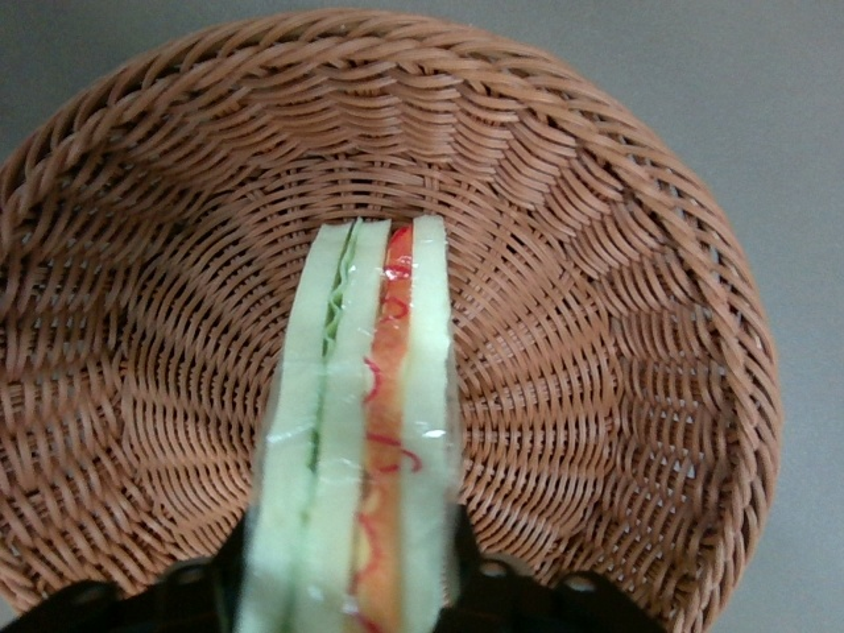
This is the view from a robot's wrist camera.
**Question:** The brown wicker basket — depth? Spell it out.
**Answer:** Twenty-two centimetres

